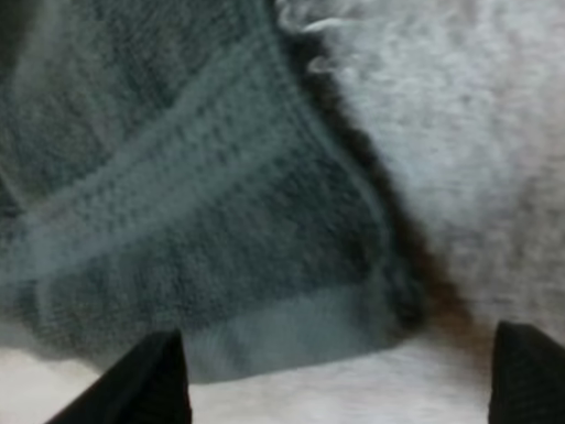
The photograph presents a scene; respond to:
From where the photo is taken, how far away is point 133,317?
0.720 feet

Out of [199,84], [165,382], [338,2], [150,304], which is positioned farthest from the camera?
[150,304]

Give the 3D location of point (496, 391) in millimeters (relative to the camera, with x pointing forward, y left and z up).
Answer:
(114, -37, -31)

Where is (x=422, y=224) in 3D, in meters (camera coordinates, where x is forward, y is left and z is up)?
(0.131, -0.028, -0.002)

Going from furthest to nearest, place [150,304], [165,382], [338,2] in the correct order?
[150,304] > [338,2] > [165,382]

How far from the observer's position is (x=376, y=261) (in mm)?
142

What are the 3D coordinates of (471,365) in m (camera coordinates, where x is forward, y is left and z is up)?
(0.129, -0.037, -0.030)

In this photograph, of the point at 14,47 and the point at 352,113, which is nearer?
the point at 352,113

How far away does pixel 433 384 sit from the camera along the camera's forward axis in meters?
0.14

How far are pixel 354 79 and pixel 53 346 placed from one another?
173 mm

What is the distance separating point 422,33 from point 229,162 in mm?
63

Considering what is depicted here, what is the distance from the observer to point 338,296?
0.503ft

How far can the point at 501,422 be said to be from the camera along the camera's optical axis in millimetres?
112

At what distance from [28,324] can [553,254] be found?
0.692 ft

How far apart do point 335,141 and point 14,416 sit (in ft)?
0.84

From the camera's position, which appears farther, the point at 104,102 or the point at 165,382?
the point at 104,102

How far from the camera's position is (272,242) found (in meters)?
0.17

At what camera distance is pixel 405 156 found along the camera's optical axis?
0.430 feet

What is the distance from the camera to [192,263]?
0.19 metres

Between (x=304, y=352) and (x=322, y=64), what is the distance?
0.07 m

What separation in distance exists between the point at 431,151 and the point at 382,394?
0.06 m

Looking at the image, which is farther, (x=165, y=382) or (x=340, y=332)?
(x=340, y=332)

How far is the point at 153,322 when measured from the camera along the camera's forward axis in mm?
212
